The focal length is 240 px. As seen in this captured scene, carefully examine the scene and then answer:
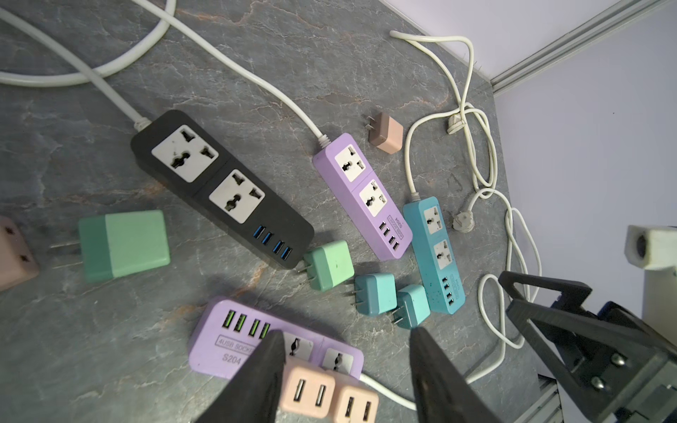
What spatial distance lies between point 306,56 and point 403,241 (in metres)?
0.262

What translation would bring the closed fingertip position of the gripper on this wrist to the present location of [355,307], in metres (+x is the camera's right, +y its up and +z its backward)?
(0.017, -0.063, -0.197)

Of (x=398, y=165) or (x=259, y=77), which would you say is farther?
(x=398, y=165)

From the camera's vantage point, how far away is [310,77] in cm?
31.4

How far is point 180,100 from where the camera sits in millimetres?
224

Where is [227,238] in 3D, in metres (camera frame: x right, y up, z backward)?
(-0.110, -0.027, -0.227)

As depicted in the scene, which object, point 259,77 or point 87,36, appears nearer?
point 87,36

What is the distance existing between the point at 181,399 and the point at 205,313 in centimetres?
6.3

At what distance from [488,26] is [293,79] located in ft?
1.634

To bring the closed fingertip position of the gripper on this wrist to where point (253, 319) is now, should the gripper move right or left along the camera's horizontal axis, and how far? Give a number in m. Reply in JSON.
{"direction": "left", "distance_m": 0.074}

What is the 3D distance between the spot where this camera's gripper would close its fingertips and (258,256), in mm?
165

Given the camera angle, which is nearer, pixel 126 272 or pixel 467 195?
pixel 126 272

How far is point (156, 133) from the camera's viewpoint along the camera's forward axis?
18.4 cm

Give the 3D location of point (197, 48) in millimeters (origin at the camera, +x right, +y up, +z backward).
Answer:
(-148, 151, -241)

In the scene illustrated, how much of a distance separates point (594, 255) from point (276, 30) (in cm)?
73.2

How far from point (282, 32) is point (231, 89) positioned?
10.9 cm

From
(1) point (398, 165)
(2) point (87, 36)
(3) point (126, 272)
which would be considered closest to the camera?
(3) point (126, 272)

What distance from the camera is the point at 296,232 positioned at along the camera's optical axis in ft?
0.765

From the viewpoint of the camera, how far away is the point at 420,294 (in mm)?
318

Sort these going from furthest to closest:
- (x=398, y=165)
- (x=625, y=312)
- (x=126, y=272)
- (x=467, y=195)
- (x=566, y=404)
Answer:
(x=566, y=404) → (x=467, y=195) → (x=398, y=165) → (x=625, y=312) → (x=126, y=272)

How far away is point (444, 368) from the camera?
7.1 cm

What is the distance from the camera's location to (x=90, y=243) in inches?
6.21

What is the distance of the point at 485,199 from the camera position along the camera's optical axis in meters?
0.514

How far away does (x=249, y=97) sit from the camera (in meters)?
0.262

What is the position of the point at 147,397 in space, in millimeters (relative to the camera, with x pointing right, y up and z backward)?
(-147, -134, -179)

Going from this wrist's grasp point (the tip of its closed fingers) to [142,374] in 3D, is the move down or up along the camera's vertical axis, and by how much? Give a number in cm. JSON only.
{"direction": "down", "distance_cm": 6.7}

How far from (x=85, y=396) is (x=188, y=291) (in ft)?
0.264
